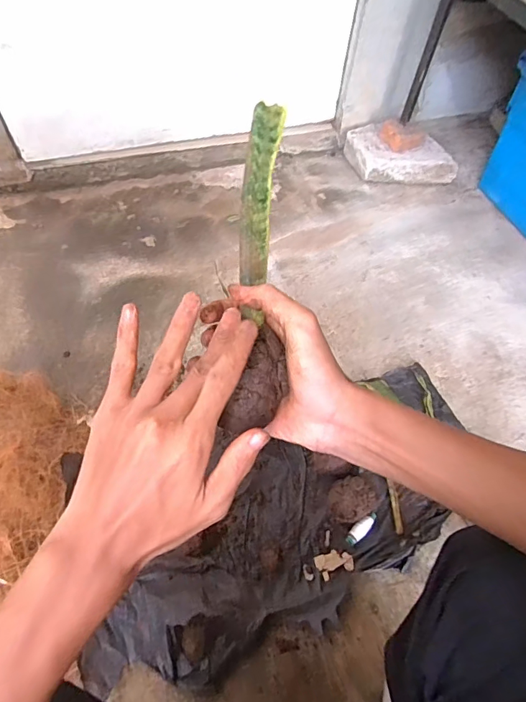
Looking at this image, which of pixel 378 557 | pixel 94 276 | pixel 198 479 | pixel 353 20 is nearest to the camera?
pixel 198 479

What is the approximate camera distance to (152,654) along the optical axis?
574 mm

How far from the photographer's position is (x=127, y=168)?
1.127 metres

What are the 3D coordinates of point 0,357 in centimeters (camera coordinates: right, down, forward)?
(-49.3, 1.2, 82.8)

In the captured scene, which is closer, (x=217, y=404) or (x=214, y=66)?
(x=217, y=404)

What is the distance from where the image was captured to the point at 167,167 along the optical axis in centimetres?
114.2

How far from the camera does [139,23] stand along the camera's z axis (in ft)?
3.227

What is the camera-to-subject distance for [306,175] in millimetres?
1147

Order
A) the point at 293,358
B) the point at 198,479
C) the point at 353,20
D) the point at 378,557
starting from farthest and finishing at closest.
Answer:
the point at 353,20 > the point at 378,557 > the point at 293,358 > the point at 198,479

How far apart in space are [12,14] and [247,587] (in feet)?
3.661

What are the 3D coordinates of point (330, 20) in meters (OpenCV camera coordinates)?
(0.162, -0.794, 1.057)

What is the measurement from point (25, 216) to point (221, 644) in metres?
0.974

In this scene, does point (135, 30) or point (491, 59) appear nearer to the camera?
point (135, 30)

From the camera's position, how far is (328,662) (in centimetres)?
57.5

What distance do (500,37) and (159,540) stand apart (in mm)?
1337

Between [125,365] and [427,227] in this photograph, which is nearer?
[125,365]

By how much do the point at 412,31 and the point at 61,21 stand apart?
794mm

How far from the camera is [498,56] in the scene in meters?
1.080

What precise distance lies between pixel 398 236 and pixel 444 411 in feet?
1.530

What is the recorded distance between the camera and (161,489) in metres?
0.244

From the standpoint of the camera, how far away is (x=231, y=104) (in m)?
1.132

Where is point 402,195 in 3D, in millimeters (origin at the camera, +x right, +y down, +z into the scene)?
(354, -394, 1116)

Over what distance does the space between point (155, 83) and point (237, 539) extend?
3.271 ft
